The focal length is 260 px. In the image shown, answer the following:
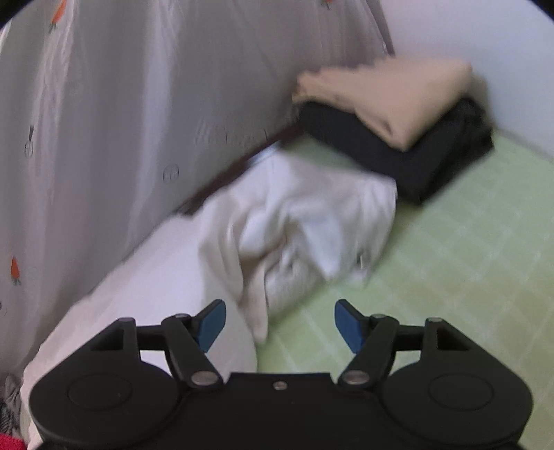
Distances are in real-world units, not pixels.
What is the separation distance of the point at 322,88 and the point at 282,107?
10.1 centimetres

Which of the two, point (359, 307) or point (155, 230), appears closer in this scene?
point (359, 307)

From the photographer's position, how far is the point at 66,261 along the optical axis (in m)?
0.355

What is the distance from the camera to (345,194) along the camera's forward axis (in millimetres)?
267

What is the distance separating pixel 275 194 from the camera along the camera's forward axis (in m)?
0.241

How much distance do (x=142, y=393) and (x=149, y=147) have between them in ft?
1.251

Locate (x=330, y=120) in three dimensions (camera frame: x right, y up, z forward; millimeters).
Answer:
(71, 174, 346)

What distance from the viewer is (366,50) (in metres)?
0.399

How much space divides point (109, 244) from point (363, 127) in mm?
452

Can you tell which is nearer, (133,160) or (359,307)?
(359,307)

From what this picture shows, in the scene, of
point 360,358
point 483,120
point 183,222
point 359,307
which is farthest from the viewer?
point 183,222

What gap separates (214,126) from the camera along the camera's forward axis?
371 mm

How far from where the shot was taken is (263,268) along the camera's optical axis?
25.4cm

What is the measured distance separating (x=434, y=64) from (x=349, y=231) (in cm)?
27.7

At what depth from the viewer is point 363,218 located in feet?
0.805

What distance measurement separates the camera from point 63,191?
0.299m

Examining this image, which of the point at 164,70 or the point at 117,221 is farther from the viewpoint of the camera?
the point at 117,221

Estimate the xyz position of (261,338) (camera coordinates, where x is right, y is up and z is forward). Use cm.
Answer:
(-2.0, -9.6, 23.8)

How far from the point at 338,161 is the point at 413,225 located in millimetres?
175

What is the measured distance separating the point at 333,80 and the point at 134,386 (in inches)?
15.38

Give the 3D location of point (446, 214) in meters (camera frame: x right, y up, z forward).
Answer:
(0.184, 0.028, 0.247)

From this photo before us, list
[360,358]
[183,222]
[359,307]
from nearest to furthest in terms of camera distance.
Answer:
[360,358], [359,307], [183,222]

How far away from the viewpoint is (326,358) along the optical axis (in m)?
0.205
